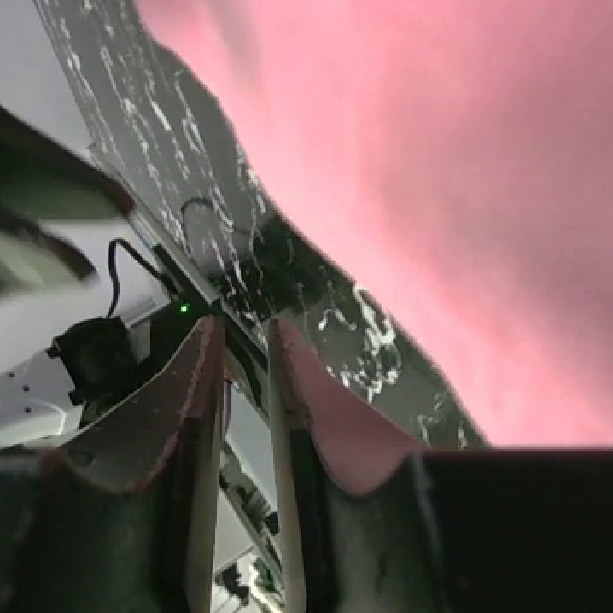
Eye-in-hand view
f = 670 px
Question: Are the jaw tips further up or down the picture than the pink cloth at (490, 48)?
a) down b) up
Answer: a) down

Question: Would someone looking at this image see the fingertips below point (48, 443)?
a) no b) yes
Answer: a) no

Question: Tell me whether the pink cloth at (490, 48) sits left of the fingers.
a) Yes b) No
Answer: b) No

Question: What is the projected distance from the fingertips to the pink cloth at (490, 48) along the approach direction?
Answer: 1.3 cm

